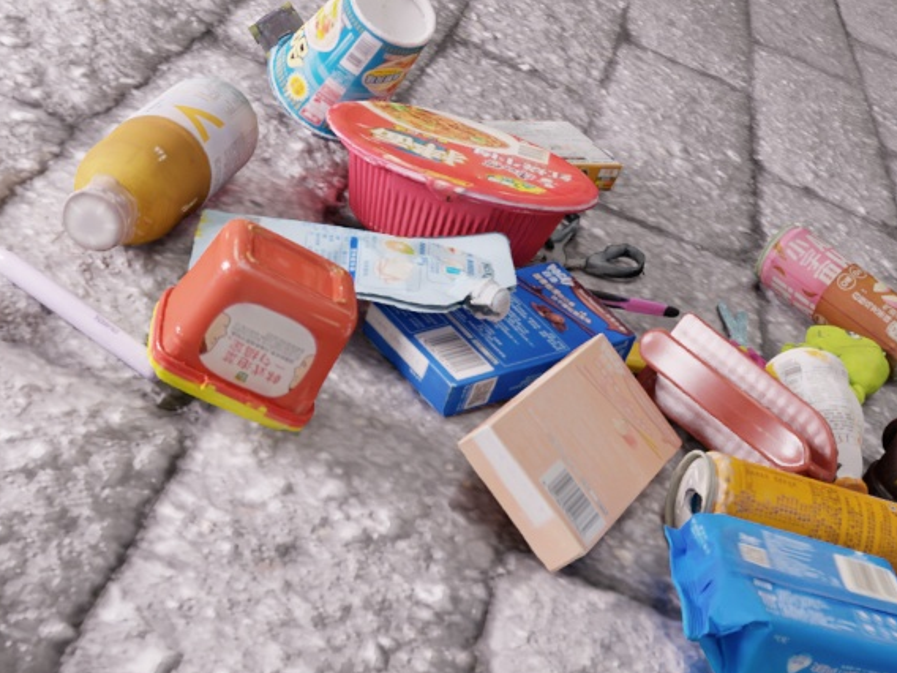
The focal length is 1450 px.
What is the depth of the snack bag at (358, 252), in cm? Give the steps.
Edges: (193, 243), (517, 279)
Physical span ≈ 19.4 cm
Span in the image = √((517 − 193)² + (279 − 243)²) = 326 px
Distance = focal length × physical span / span in the image = 1450 × 19.4 / 326 = 86.3 cm
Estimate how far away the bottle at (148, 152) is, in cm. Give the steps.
Edges: (68, 235), (246, 96)
Physical span ≈ 13.6 cm
Span in the image = √((246 − 68)² + (235 − 96)²) = 226 px
Distance = focal length × physical span / span in the image = 1450 × 13.6 / 226 = 87.3 cm
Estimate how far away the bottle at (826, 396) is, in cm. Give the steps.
Edges: (779, 351), (860, 480)
Physical span ≈ 9.8 cm
Span in the image = √((860 − 779)² + (480 − 351)²) = 152 px
Distance = focal length × physical span / span in the image = 1450 × 9.8 / 152 = 93.5 cm
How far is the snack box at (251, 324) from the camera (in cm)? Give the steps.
Edges: (163, 292), (329, 374)
Physical span ≈ 9.5 cm
Span in the image = √((329 − 163)² + (374 − 292)²) = 185 px
Distance = focal length × physical span / span in the image = 1450 × 9.5 / 185 = 74.5 cm
